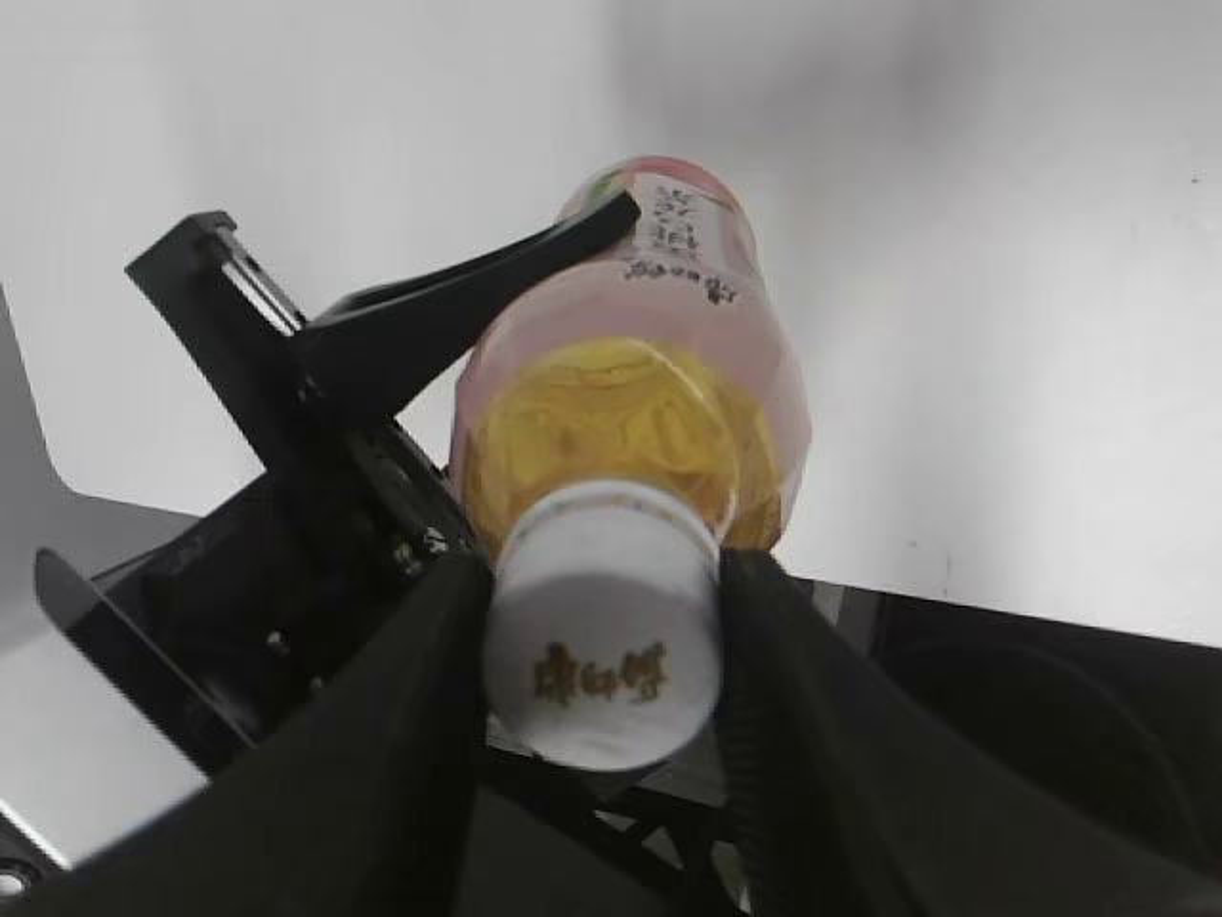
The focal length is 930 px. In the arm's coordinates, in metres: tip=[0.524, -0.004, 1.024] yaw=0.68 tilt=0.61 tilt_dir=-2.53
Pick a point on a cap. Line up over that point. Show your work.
Cap: pixel (604, 640)
Where the gripper would land: (606, 620)
Offset right in the picture ≈ 0.008 m
Offset up in the picture ≈ 0.009 m (measured in the arm's xy plane; from this camera angle, the point appears below the landing spot)
Picture right, in the arm's axes = (cos(yaw), sin(yaw)) = (cos(0.68), sin(0.68)) = (0.778, 0.629)
Picture up, in the arm's axes = (-sin(yaw), cos(yaw)) = (-0.629, 0.778)
Move = offset right × picture right + offset up × picture up = 0.008 × (0.778, 0.629) + 0.009 × (-0.629, 0.778) = (0.001, 0.012) m
Target = tip + move = (0.524, -0.004) + (0.001, 0.012) = (0.525, 0.008) m
Distance to move = √(0.001² + 0.012²) = 0.012 m
Lined up before the move (within 0.02 m)? 0.012 < 0.02, so yes
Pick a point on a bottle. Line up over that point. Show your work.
Bottle: pixel (640, 413)
Where the gripper would land: (606, 620)
Offset right in the picture ≈ -0.007 m (measured in the arm's xy plane; from this camera angle, the point appears right of the landing spot)
Offset up in the picture ≈ 0.022 m
Picture right, in the arm's axes = (cos(yaw), sin(yaw)) = (cos(0.68), sin(0.68)) = (0.778, 0.629)
Picture up, in the arm's axes = (-sin(yaw), cos(yaw)) = (-0.629, 0.778)
Move = offset right × picture right + offset up × picture up = -0.007 × (0.778, 0.629) + 0.022 × (-0.629, 0.778) = (-0.019, 0.013) m
Target = tip + move = (0.524, -0.004) + (-0.019, 0.013) = (0.505, 0.009) m
Distance to move = √((-0.019)² + 0.013²) = 0.023 m
Lined up before the move (within 0.02 m)? 0.023 ≥ 0.02, so no
